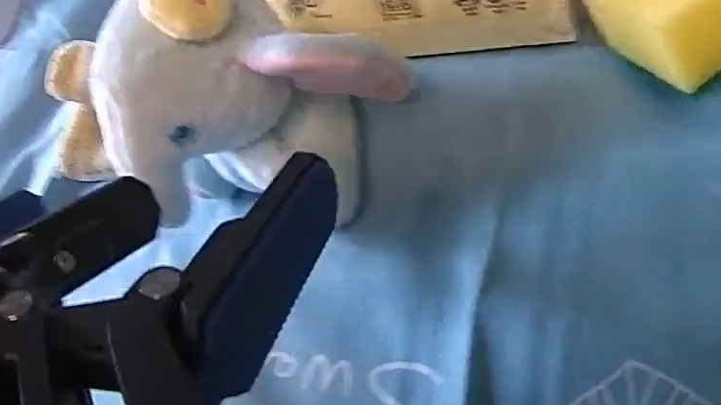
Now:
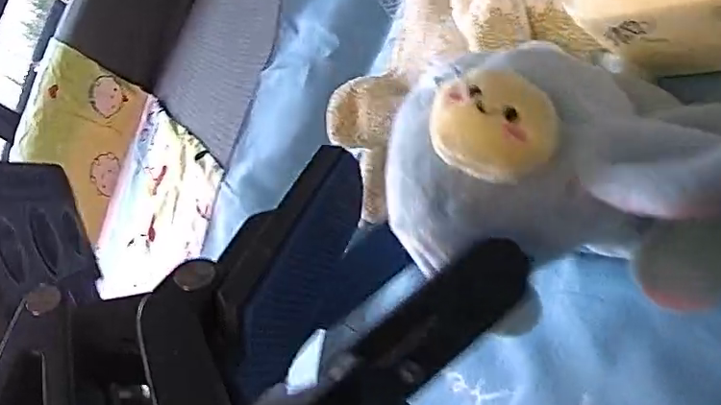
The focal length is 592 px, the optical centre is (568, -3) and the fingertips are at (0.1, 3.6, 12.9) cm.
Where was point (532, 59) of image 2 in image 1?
out of view
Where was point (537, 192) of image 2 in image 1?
[206, 54]
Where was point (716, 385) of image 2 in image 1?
[337, 306]
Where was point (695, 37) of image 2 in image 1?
[351, 17]
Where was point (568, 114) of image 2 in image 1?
[239, 12]
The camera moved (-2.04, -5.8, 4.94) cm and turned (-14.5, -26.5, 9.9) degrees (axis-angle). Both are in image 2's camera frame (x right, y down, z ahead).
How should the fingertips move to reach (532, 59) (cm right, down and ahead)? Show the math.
Match in image 1: out of view, so can't triangulate
Depth by eye ≈ 14.8 cm
Right of the camera = (x − centre x) × depth ÷ focal length = (532 − 568) × 14.8 ÷ 592 = -0.9 cm
Down from the camera = (y − centre y) × depth ÷ focal length = (59 − (-3)) × 14.8 ÷ 592 = 1.6 cm
From the fingertips = (right, down, depth) − fingertips = (-0.9, 1.6, 14.8) − (0.1, 3.6, 12.9) = (-1.0, -2.0, 1.9) cm
Between the fingers? no
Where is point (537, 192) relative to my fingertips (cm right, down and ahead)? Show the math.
Match in image 1: (206, 54)
Lens distortion: large, but it has little effect on this depth
Without the rotation = (206, 54) rotated by (14.5, 26.5, -9.9) degrees = (517, -65)
Shift in y = -65 − 192 = -257 px
Pixels from centre = -65 − (-3) = -62 px
Depth = (focal length × move down − pixels from centre × move ahead) ÷ shift = (592 × (-5.8) − (-62) × 4.94) ÷ (-257) = (-3433.6 − (-306.28)) ÷ (-257) = -3127.32 ÷ (-257) = 12.2 cm
Right of the camera ≈ -0.7 cm
Down from the camera ≈ 4.2 cm
From the fingertips = (right, down, depth) − fingertips = (-0.7, 4.2, 12.2) − (0.1, 3.6, 12.9) = (-0.8, 0.6, -0.7) cm
Between the fingers? yes
